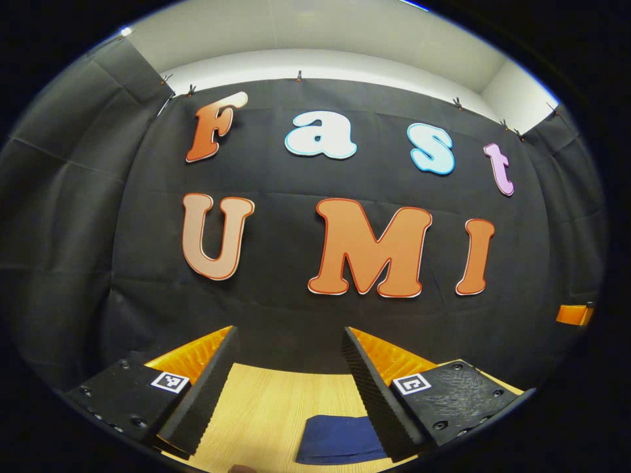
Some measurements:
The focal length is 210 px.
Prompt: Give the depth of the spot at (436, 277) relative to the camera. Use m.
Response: 0.405 meters from the camera.

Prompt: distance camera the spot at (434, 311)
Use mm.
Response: It's roughly 399 millimeters from the lens.

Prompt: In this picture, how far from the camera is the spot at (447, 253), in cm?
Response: Maybe 41.1 centimeters.

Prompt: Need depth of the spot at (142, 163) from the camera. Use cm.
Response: 48.4 centimeters.

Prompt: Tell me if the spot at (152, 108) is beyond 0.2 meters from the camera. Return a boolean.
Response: True

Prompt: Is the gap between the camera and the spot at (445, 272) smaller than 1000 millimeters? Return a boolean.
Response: True

